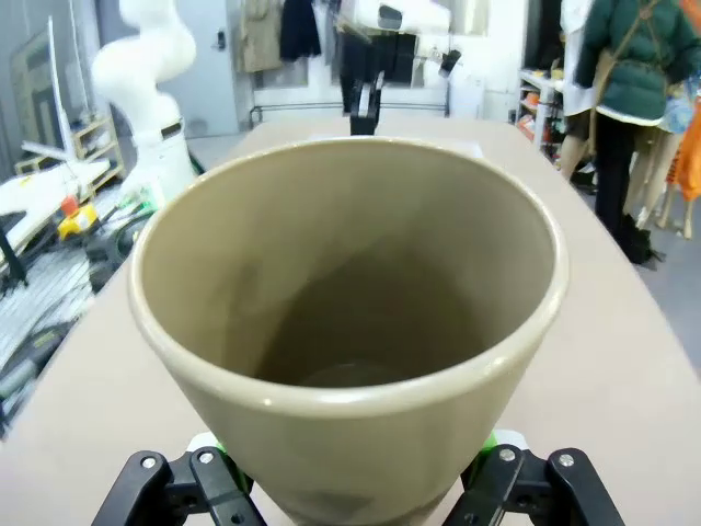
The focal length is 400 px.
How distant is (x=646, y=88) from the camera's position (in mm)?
1163

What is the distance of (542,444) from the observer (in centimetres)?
23.1

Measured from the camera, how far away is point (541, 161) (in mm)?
623

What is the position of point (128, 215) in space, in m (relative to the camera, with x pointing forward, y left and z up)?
(0.741, 0.472, 0.129)

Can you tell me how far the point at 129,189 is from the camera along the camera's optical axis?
0.763 m

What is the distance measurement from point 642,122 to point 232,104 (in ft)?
10.968

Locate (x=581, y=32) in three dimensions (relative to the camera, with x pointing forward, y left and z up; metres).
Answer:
(1.377, -1.058, 1.131)

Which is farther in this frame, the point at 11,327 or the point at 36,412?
the point at 11,327

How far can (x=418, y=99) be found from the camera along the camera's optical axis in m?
3.552

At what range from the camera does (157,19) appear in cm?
59.0

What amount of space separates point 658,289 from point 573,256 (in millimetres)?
1754

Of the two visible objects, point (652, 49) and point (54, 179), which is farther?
point (652, 49)

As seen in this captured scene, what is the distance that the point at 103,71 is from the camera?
0.554m

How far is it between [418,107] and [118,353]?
3.818 meters

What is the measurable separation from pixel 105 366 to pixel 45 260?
63.8 cm

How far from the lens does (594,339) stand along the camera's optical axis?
0.301 m

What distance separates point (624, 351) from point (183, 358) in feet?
1.151

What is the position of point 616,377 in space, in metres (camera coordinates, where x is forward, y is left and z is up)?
(0.265, -0.213, -0.082)

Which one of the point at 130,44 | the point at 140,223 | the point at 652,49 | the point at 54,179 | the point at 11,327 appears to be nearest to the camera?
the point at 11,327

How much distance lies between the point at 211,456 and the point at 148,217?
0.769 metres

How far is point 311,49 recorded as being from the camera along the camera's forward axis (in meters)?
3.301

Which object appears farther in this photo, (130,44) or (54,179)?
(54,179)

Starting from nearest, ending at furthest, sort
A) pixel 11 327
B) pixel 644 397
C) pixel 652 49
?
pixel 644 397 → pixel 11 327 → pixel 652 49
